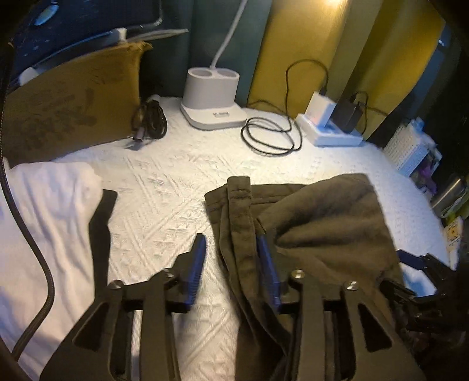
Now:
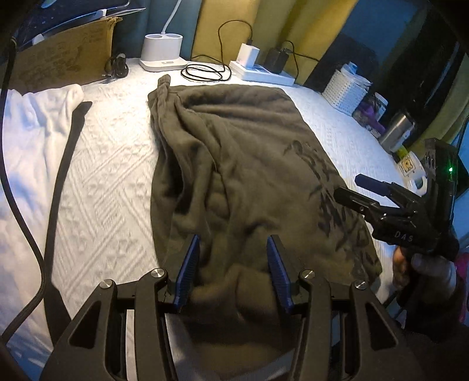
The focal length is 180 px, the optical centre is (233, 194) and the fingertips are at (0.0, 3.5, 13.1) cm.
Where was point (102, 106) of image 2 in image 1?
[135, 205]
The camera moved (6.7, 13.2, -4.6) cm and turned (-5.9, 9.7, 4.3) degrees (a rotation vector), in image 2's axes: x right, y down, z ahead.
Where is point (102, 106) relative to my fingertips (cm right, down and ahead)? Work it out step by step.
In image 1: (135, 205)
Lens distortion: too large to triangulate
Estimated depth ≈ 18.6 cm
Right of the camera ≈ -18.9 cm
Down from the camera ≈ -12.6 cm
Offset = (right, down, depth) - fingertips = (-18.9, -12.6, 18.6) - (0.0, 3.5, 13.1) = (-18.9, -16.1, 5.5) cm
Would the fingertips close on that exact spot? no
